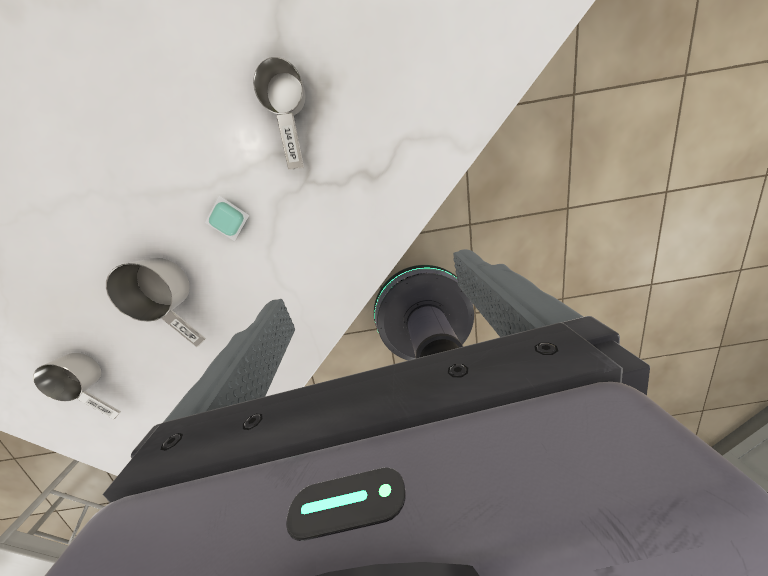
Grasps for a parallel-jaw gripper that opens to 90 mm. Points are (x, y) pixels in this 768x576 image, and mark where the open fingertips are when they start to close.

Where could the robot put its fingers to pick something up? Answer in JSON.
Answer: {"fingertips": [[274, 132], [311, 136]]}

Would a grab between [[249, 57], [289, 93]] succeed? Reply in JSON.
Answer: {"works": true}

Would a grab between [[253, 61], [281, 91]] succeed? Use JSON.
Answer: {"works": true}

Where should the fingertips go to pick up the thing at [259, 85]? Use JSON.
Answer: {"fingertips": [[255, 64], [283, 88]]}

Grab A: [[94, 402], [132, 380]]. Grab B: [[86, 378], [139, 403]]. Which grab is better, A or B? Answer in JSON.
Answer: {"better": "B", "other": "off_balance"}

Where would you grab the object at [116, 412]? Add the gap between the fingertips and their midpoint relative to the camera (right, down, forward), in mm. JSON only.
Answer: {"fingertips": [[54, 352], [92, 392]], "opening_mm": 84, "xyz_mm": [-502, 137, 466]}

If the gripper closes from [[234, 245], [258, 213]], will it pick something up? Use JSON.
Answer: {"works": false, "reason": "slips"}

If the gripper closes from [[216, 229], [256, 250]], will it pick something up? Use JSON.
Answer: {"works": false, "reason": "finger_hits_object"}

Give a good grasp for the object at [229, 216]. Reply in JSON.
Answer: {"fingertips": [[209, 207], [250, 230]]}

